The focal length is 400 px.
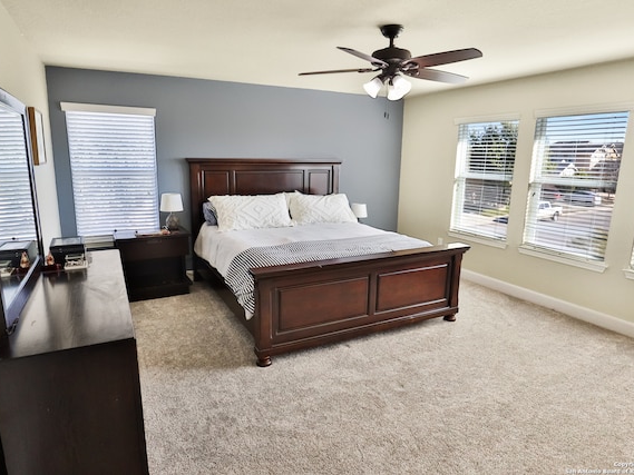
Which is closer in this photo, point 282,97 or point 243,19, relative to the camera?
point 243,19

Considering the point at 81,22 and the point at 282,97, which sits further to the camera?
the point at 282,97

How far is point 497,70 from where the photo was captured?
3887 mm

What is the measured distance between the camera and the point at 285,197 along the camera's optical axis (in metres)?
4.71

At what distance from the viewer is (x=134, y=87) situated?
13.4 ft

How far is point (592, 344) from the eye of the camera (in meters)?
3.29

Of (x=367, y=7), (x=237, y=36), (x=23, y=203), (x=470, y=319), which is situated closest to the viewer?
(x=23, y=203)

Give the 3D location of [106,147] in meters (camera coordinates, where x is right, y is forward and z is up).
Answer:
(-2.19, 4.06, 0.94)

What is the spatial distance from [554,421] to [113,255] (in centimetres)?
295

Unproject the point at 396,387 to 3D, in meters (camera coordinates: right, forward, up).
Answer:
(0.51, 2.60, -0.98)

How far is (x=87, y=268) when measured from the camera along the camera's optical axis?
92.6 inches

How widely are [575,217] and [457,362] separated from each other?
2.00 metres

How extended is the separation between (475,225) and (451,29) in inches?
107

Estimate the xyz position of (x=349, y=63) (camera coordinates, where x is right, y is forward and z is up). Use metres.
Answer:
(0.29, 3.68, 1.60)

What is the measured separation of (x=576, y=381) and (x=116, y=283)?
9.79ft

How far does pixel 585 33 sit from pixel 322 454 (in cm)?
315

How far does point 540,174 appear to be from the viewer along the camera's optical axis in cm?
412

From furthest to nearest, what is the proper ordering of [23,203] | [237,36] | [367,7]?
[237,36] > [367,7] > [23,203]

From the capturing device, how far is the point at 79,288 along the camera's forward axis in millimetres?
2008

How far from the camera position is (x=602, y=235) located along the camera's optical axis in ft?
12.0

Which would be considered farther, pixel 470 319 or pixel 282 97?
pixel 282 97

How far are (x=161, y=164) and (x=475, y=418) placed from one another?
3.78 meters

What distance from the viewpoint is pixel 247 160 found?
4.69 meters
